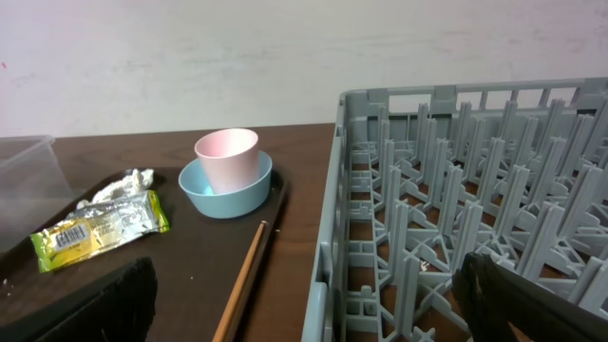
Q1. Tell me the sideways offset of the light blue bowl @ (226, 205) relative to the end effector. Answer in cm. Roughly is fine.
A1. 9cm left

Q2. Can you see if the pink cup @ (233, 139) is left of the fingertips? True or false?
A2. true

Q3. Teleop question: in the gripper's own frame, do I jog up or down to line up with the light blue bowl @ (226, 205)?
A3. down

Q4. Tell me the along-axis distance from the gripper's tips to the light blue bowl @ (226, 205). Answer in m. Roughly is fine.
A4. 0.24m

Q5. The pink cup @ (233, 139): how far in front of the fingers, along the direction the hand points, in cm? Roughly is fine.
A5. 30cm

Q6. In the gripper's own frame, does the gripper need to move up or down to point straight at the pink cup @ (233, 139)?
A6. down

